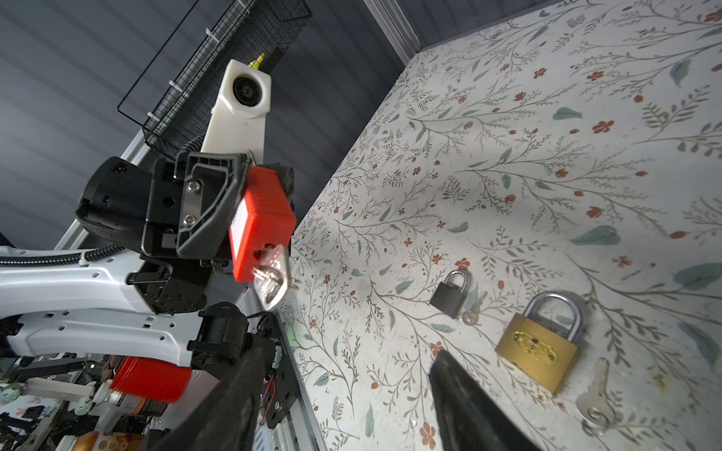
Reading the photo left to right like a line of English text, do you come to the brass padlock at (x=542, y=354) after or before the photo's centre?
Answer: after
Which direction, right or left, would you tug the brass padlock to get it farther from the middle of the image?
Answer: right
